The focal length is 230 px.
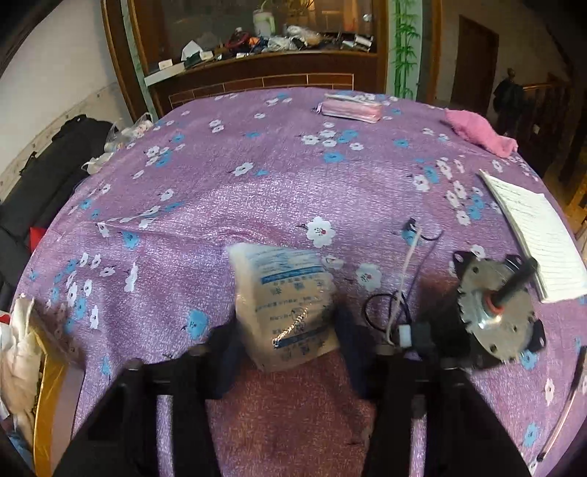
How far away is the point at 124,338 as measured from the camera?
12.3cm

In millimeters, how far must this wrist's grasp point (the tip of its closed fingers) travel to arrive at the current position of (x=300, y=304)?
25

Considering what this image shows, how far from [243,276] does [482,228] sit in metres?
0.217

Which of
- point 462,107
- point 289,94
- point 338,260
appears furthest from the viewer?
point 462,107

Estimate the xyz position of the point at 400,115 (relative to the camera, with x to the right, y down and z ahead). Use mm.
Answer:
(199, -244, 326)

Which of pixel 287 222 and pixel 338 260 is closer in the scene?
pixel 338 260

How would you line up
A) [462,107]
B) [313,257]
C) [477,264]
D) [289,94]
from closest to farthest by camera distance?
[477,264] → [313,257] → [289,94] → [462,107]

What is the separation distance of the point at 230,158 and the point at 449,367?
0.916 ft

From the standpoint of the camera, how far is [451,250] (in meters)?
0.148

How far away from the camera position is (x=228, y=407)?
0.099m

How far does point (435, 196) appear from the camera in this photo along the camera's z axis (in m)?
0.178

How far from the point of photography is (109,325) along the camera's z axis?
0.129 m

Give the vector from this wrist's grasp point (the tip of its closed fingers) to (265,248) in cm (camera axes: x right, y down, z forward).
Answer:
(-1.6, -3.7, 0.5)

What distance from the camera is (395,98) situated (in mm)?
364

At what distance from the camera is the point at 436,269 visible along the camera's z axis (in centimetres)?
14.0

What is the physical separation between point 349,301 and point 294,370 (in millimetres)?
53

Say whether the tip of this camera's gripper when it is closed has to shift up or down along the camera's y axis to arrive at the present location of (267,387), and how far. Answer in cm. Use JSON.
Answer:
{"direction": "down", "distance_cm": 3.9}

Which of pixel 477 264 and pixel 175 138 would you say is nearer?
pixel 477 264

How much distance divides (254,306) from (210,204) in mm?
95

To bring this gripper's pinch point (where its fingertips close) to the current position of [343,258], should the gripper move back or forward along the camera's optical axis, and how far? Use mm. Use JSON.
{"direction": "forward", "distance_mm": 24}

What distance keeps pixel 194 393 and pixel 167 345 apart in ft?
0.282

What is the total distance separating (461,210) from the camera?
0.175m

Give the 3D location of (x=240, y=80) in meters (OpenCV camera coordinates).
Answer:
(-0.229, -0.755, 0.794)

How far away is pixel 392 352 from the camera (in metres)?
0.073

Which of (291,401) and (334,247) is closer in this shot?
(291,401)

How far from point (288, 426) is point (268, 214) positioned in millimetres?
145

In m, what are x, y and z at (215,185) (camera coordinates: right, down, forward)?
(-0.078, -0.066, 0.220)
